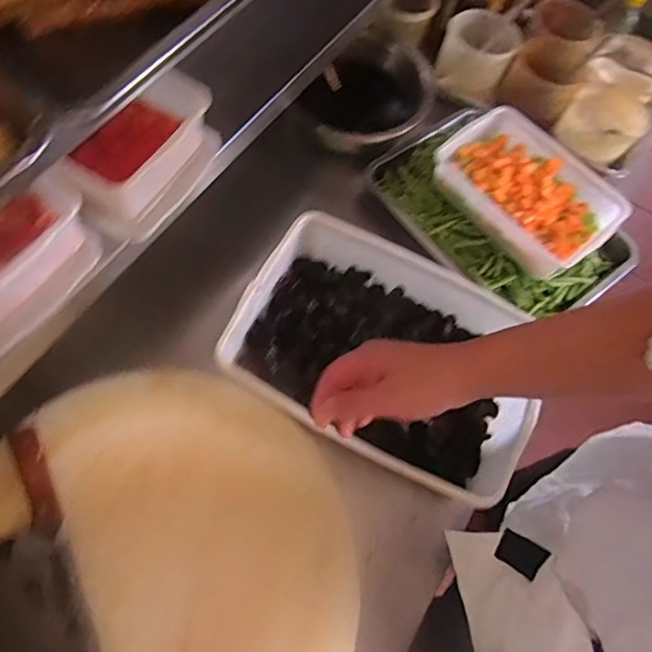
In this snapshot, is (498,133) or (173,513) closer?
(173,513)

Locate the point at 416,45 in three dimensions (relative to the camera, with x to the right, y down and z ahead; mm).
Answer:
(169, -528, 981)

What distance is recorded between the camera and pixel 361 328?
75.4 centimetres

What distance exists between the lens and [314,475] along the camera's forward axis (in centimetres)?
64.6

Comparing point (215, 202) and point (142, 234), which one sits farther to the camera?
point (215, 202)

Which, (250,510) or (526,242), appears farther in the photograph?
(526,242)

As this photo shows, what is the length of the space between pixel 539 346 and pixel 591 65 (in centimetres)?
87.0

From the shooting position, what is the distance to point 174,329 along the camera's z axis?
0.917m

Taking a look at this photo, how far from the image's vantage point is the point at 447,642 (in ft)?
3.167

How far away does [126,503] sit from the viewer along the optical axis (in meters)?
0.630

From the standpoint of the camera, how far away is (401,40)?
0.955m

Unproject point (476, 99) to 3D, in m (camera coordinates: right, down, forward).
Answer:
(0.295, -0.446, 1.039)

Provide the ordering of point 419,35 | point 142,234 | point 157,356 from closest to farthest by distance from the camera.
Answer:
point 142,234
point 157,356
point 419,35

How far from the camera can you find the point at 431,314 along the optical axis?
2.618 feet

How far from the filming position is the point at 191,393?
2.168 ft

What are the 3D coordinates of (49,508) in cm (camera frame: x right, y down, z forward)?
(-31.5, 20.6, 60.7)

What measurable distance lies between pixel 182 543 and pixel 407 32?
0.914 meters

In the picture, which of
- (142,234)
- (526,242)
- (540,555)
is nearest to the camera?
(540,555)

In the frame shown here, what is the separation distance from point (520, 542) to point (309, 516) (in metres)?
0.226

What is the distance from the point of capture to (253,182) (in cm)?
96.3

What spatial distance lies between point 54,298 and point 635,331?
535 mm

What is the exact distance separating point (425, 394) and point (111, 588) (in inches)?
16.29

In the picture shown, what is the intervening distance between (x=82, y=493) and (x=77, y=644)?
0.482ft
